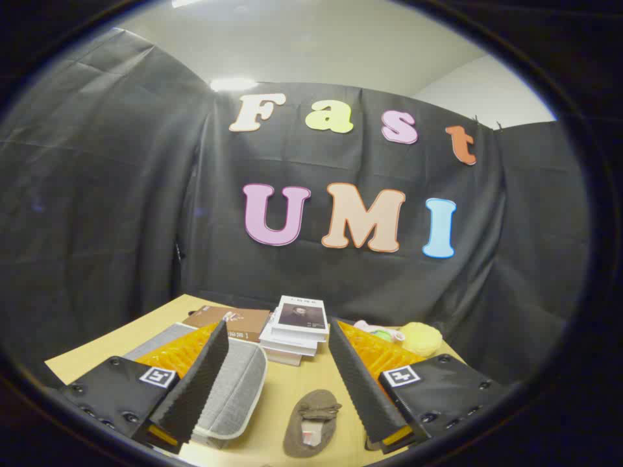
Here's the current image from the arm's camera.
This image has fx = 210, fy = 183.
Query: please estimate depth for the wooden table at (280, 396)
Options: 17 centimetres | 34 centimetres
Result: 34 centimetres
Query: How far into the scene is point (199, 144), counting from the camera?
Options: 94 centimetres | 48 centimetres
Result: 94 centimetres
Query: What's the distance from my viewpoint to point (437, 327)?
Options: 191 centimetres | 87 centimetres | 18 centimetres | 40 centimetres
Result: 87 centimetres
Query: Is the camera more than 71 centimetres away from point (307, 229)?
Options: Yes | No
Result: Yes
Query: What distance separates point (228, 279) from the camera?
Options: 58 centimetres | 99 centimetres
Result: 99 centimetres
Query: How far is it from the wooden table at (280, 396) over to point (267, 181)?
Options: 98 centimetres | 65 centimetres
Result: 98 centimetres
